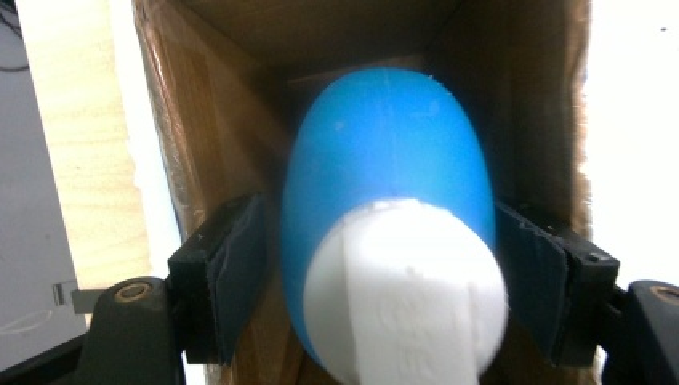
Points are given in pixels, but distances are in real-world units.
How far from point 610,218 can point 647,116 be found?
0.07 m

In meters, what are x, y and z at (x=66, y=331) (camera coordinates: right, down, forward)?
(-0.805, 0.406, 1.014)

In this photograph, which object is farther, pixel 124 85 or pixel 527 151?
pixel 124 85

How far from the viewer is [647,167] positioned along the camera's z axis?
23.0cm

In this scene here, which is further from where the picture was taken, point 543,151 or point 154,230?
point 154,230

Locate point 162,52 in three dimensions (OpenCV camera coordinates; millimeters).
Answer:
(-43, -34, 84)

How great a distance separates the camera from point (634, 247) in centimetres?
23.6

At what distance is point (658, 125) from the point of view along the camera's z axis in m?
0.23

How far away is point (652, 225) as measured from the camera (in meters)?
0.23

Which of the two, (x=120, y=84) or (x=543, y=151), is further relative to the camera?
(x=120, y=84)

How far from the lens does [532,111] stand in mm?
96

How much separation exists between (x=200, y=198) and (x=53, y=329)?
1305 mm

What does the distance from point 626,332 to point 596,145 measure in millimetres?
215

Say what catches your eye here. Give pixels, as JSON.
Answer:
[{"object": "white cap", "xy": [409, 287]}]

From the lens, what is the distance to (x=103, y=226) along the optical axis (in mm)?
285

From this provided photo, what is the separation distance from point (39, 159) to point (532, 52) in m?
1.26

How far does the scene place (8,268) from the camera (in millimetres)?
1008

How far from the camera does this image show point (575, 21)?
7.5 cm
